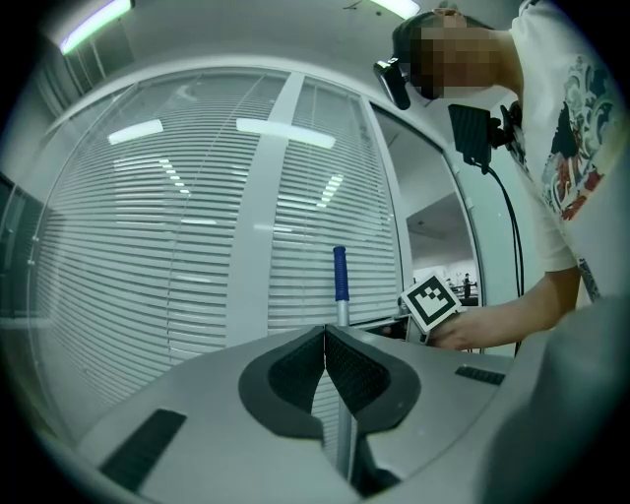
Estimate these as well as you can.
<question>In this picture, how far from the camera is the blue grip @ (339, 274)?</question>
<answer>Estimated at 33.0 centimetres.</answer>
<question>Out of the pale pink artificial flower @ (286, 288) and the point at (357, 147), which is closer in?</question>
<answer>I can't find the pale pink artificial flower in this picture.</answer>
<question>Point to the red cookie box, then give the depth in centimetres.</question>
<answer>I'd need a view that shows the red cookie box, and this one doesn't.</answer>
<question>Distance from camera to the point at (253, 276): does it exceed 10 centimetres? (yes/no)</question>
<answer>yes</answer>
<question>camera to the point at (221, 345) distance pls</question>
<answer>The depth is 26.9 centimetres.</answer>
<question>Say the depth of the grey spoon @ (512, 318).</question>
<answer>I can't spot any grey spoon.</answer>
